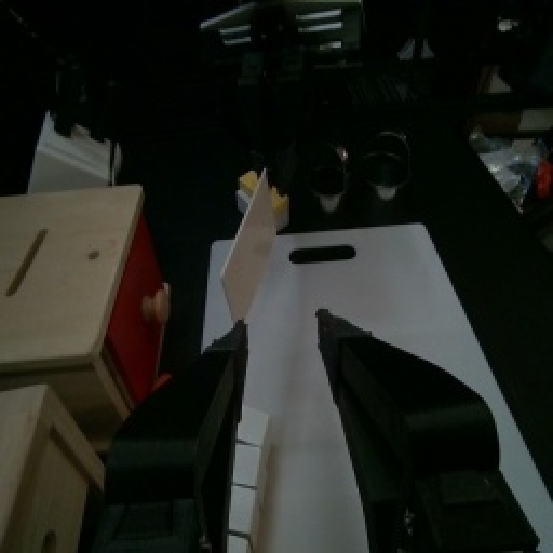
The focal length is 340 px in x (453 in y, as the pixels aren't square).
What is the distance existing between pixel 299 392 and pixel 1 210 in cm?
30.0

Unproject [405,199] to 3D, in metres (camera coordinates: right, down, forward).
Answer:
(0.170, -0.080, 0.451)

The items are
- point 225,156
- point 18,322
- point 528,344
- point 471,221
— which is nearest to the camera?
point 18,322

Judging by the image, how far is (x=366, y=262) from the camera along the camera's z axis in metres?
0.390

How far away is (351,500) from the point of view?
9.93 inches

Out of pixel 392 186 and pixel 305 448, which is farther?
pixel 392 186

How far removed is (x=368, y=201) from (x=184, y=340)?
0.272 meters

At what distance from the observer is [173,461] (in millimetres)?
70

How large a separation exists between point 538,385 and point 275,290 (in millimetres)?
254

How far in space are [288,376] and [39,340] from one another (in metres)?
0.194

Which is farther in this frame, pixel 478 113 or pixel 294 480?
pixel 478 113

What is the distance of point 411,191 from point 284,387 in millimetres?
287

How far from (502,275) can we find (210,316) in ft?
1.054

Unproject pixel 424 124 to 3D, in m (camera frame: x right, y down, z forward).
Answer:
(0.246, -0.195, 0.564)

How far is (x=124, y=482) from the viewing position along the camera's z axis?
69 millimetres

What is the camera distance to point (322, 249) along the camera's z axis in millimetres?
405

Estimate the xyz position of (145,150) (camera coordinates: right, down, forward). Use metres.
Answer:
(-0.218, -0.160, 0.558)

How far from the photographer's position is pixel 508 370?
1.008 feet

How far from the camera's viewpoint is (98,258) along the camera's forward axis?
0.873ft

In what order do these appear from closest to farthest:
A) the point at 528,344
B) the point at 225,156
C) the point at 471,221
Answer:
1. the point at 528,344
2. the point at 471,221
3. the point at 225,156

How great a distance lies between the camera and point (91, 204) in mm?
307

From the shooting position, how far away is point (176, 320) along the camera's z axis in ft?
1.171

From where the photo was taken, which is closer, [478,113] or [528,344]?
[528,344]
